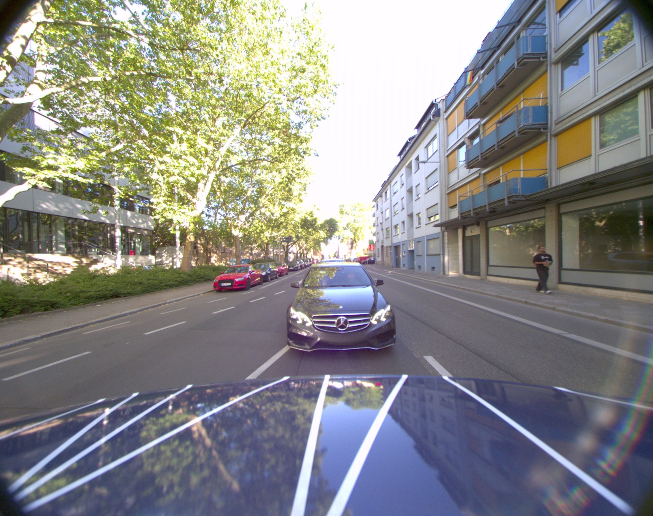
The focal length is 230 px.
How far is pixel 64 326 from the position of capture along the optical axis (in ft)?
20.9

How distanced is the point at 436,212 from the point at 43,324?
21.8 meters

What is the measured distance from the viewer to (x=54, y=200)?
17870mm

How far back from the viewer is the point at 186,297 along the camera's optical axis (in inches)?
431

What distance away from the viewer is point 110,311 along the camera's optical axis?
26.6 feet

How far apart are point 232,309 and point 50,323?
15.9 ft

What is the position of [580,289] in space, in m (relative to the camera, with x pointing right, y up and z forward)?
(8.90, -1.01, 8.07)

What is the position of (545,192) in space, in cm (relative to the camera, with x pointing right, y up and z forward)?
(856, 268, 900)

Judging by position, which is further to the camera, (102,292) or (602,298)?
(102,292)

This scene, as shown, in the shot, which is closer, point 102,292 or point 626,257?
point 102,292

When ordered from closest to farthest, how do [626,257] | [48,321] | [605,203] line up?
[48,321] < [605,203] < [626,257]

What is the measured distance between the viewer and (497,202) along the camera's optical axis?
9.93m

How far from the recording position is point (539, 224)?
10.6 metres

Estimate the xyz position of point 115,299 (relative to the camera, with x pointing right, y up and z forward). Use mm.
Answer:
(-8819, -1627, 9503)

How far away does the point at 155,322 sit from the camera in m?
6.84

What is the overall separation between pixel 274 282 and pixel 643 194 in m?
17.1

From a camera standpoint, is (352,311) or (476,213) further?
(476,213)

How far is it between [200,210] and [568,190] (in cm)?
1777

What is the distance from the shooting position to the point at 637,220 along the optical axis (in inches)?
499

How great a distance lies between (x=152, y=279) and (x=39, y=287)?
3.93 meters

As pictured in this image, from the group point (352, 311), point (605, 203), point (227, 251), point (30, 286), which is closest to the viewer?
point (352, 311)

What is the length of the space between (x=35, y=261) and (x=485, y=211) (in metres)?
24.2

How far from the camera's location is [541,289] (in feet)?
27.3
